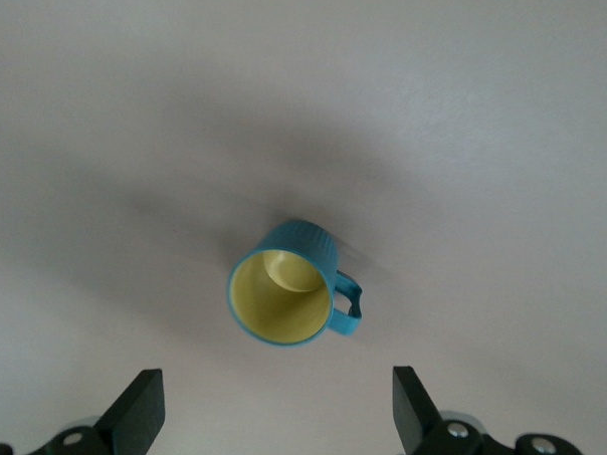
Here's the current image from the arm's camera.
The distance between the lens and the cup at (286,296) is 37.3 centimeters.
By my estimate, the spot at pixel (548,181) is 32.9 centimeters from the camera.
The distance between the lens and the spot at pixel (383,199) is 35.5 centimeters.
The spot at pixel (487,389) appears at a camera distance of 38.5 centimeters.
The actual distance between the cup at (286,296) and the spot at pixel (468,152) is close to 20.9 centimeters.
From the lens, the spot at pixel (8,80) is about 38.2 centimeters away.
